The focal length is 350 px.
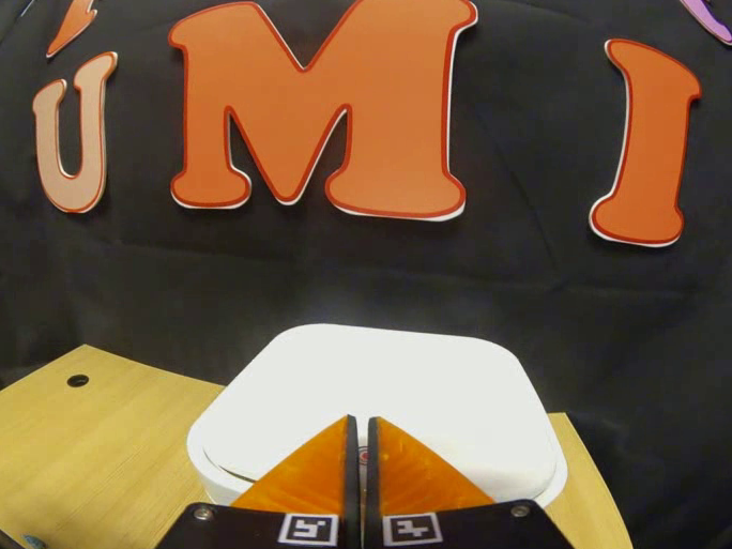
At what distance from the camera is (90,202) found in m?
0.409

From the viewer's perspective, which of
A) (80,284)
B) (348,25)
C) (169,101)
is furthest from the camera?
(80,284)

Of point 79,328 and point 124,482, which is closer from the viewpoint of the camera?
point 124,482

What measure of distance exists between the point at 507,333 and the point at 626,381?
9.91 inches

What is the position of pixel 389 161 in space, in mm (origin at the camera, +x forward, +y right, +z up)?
(324, 23, 128)

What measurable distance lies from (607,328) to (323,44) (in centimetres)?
50.6

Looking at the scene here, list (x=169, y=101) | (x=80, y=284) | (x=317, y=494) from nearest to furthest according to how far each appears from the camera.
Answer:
(x=317, y=494) → (x=169, y=101) → (x=80, y=284)

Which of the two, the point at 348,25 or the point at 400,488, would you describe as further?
the point at 348,25

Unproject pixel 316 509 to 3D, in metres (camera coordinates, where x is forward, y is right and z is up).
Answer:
(0.075, -0.014, -0.076)

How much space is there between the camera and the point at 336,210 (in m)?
0.357

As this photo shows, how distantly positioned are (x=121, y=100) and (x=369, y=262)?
1.452ft

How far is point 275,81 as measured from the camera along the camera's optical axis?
0.303m

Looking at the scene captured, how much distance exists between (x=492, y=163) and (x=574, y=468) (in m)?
0.494

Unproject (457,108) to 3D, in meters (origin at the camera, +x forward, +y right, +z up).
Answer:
(0.292, 0.091, 0.184)

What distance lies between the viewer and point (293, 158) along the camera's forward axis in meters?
0.337

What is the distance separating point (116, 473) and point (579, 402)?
2.236 feet

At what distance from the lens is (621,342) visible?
1.205ft

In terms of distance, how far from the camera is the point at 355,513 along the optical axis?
74 millimetres

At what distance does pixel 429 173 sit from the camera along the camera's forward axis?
1.059ft

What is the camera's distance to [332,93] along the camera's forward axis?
30.2cm

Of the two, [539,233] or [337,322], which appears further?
[337,322]

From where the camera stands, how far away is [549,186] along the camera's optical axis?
0.310 m

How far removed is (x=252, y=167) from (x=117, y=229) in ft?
0.884
